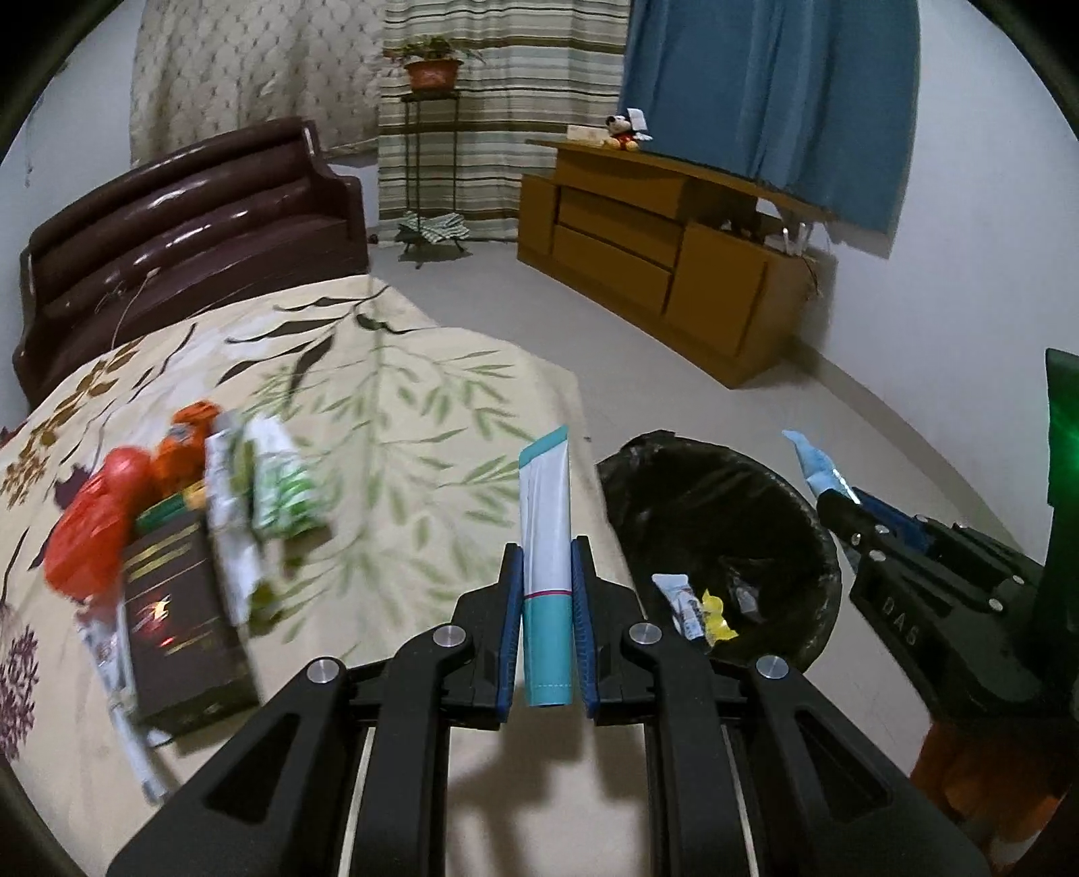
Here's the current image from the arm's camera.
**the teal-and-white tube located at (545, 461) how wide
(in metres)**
0.013 m

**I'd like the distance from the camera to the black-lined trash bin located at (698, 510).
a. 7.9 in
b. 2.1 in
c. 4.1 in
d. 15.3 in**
d

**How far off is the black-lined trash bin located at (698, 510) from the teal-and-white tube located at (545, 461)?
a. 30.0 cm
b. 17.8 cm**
a

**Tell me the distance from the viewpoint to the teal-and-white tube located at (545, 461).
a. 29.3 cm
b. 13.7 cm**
b

